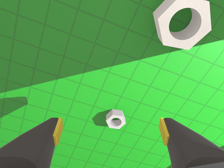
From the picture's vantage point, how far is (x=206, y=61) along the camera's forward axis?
0.196 meters

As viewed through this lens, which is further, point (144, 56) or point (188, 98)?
point (188, 98)

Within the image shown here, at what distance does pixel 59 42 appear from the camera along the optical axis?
184 mm

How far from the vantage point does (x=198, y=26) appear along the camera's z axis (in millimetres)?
161

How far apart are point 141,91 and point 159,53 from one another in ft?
0.151

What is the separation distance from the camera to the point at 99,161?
272mm

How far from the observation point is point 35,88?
209mm

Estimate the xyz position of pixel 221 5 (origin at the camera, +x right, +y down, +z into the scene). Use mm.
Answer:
(92, -66, 169)

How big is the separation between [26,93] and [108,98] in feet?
0.284

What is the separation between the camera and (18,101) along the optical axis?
0.218m

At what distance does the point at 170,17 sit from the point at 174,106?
10.6 cm

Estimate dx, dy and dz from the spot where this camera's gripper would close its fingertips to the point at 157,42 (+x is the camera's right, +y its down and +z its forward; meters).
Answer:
(0.042, -0.064, 0.047)

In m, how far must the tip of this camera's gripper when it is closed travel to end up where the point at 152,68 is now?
0.084

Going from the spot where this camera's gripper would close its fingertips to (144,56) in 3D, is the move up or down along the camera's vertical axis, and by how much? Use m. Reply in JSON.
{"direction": "up", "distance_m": 0.052}

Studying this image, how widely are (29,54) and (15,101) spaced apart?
0.059m

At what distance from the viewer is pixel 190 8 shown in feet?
0.559

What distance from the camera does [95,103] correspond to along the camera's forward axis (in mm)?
221

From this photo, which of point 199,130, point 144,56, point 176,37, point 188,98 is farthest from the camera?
point 199,130

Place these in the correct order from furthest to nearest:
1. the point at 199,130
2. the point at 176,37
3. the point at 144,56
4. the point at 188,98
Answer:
the point at 199,130 → the point at 188,98 → the point at 144,56 → the point at 176,37

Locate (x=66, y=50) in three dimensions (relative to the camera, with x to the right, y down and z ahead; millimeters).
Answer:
(-42, -31, 188)

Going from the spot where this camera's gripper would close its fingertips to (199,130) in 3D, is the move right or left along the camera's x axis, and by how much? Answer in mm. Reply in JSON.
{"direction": "right", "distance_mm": 107}

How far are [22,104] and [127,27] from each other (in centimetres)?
13.9

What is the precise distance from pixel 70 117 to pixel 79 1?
0.126m

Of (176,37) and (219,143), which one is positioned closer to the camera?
(176,37)

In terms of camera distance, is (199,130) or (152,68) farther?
(199,130)

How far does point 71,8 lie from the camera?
0.551 ft

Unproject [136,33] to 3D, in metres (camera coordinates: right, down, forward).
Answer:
(0.022, -0.045, 0.181)
